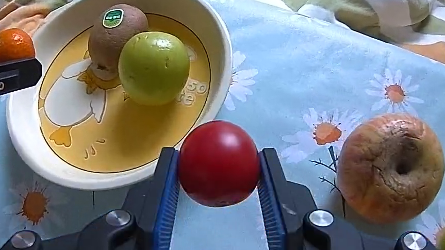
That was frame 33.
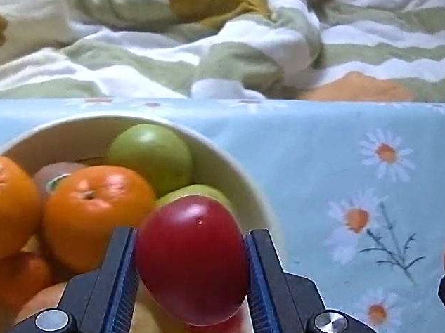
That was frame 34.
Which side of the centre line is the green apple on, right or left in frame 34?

left

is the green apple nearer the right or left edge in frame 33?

left

